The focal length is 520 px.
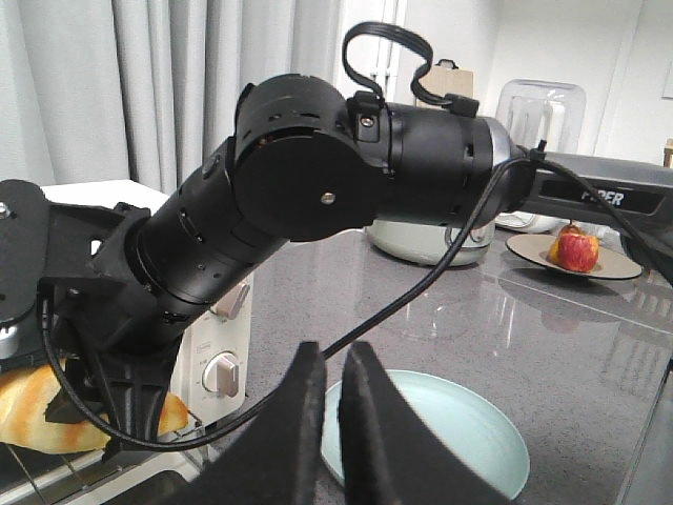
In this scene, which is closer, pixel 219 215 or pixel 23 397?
pixel 219 215

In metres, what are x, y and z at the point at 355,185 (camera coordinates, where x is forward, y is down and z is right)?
(0.210, -0.019, 0.008)

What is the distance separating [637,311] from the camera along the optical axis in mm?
873

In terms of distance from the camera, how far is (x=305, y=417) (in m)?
0.080

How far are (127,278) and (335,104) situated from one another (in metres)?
0.130

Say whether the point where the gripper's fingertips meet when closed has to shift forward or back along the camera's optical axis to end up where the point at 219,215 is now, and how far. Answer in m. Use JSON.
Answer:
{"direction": "forward", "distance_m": 0.111}

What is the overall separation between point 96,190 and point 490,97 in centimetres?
123.8

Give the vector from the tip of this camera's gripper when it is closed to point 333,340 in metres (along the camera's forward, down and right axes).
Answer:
(0.563, 0.110, -0.004)

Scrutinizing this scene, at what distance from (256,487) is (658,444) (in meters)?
0.630

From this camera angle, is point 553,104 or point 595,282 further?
point 553,104

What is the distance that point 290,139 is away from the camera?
0.197m

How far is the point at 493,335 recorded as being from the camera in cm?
74.2

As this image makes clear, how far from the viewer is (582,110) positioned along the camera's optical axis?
1266mm

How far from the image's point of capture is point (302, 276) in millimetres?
865

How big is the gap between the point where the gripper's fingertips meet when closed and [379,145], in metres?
0.126

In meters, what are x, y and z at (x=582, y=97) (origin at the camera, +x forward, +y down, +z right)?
(1.277, -0.327, 0.598)

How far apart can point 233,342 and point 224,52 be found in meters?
0.530

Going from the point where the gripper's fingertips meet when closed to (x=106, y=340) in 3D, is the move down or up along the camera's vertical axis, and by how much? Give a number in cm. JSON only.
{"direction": "down", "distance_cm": 2.2}

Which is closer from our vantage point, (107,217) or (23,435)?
(107,217)

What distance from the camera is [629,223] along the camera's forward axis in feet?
0.820

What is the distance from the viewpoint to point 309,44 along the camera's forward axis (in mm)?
967

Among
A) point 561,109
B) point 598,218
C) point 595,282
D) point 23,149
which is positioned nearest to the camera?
point 598,218

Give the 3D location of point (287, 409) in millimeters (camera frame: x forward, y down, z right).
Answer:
(82, 28, -8)

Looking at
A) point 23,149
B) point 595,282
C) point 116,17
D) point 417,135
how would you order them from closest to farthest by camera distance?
point 417,135
point 23,149
point 116,17
point 595,282

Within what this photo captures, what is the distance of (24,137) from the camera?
23.11 inches

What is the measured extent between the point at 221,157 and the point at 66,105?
21.08 inches

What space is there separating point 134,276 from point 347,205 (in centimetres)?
11.4
